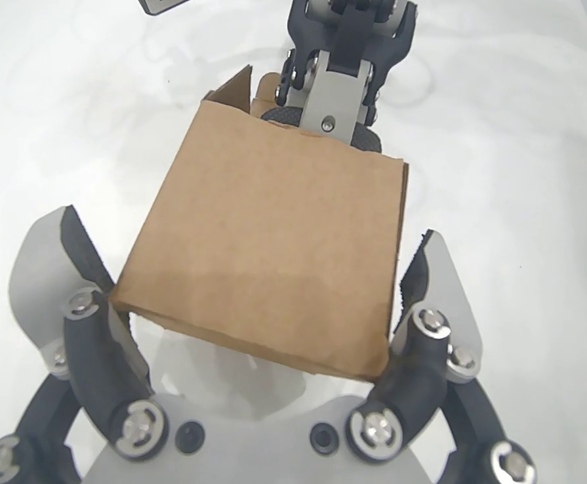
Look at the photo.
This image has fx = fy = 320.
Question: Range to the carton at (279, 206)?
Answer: 10.6 cm

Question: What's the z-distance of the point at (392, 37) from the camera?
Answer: 12.1 cm

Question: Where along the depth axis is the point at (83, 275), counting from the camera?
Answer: 7.9 cm

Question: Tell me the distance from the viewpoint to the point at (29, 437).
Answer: 6.3 cm

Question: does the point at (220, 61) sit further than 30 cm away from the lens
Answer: nope

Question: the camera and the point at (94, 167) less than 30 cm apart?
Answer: yep

